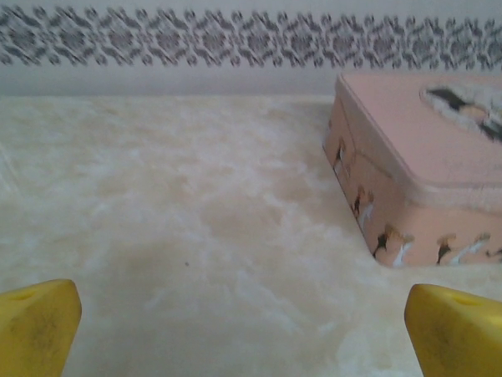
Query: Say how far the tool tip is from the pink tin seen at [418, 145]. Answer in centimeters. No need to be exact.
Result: About 20 cm
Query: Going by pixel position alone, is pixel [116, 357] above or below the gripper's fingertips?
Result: Below
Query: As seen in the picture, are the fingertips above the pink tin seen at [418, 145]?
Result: No
